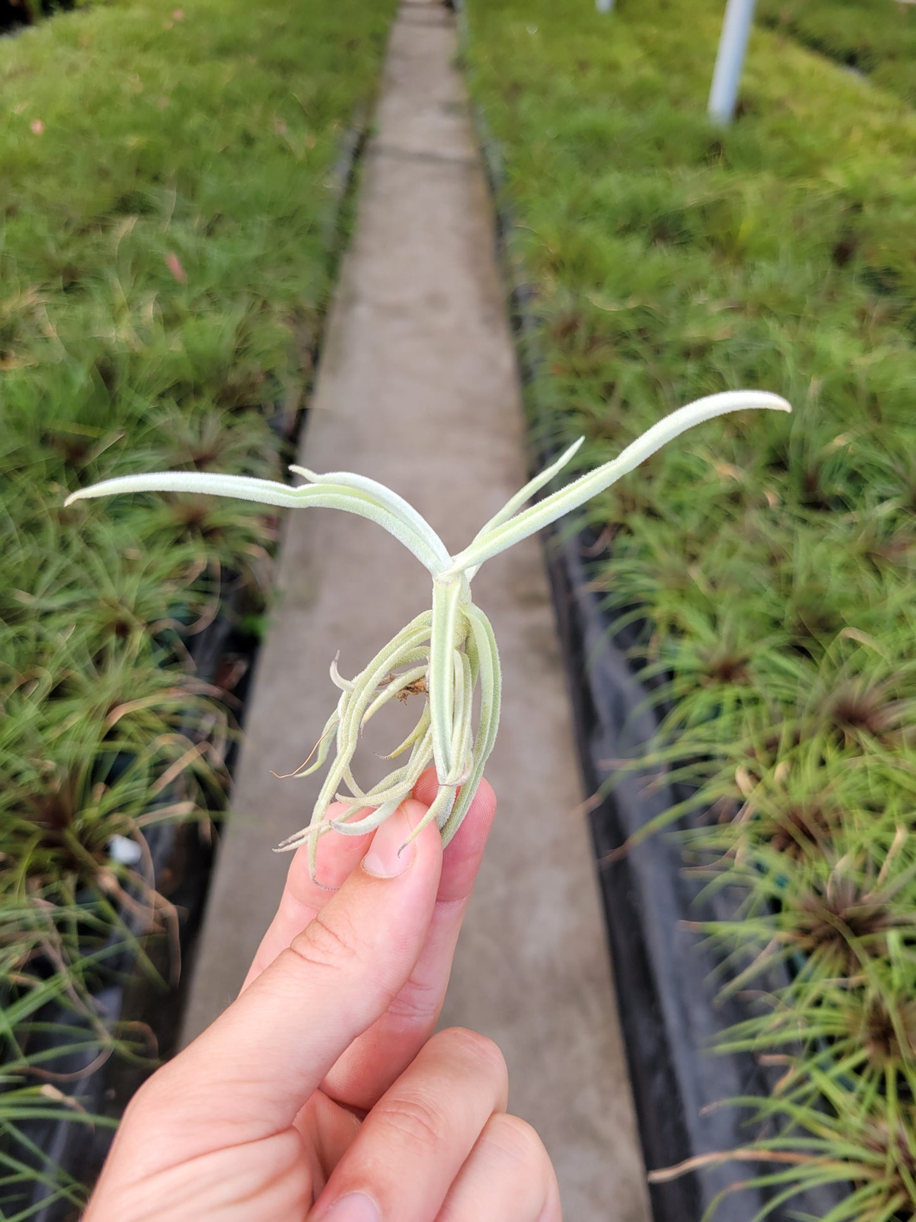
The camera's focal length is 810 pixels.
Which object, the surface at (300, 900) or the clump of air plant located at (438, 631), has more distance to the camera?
That would be the surface at (300, 900).

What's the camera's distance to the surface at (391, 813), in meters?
That's 0.139 m.

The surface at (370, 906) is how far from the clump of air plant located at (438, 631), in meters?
Just about 0.048 m.

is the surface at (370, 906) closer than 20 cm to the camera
yes

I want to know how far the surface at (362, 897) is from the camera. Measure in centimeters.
It's roughly 13.4 cm from the lens.

